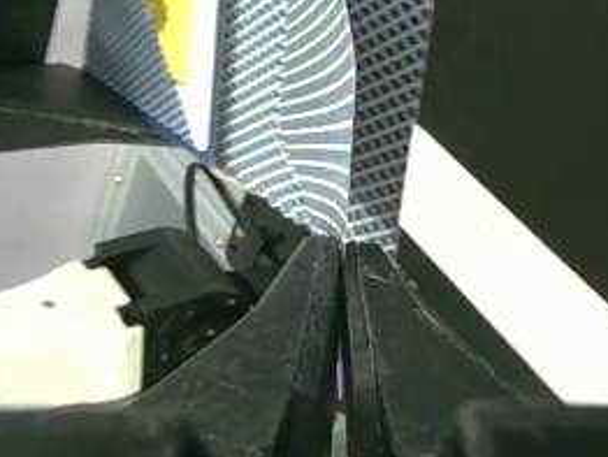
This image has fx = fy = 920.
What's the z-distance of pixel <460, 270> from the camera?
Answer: Estimated at 51 centimeters.
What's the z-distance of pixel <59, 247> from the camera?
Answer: Estimated at 86 centimeters.
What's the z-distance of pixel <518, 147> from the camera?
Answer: Estimated at 47 centimeters.
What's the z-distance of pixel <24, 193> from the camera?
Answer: Estimated at 80 centimeters.
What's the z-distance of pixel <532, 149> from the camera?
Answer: Estimated at 46 centimeters.
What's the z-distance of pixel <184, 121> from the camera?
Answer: Estimated at 25 centimeters.
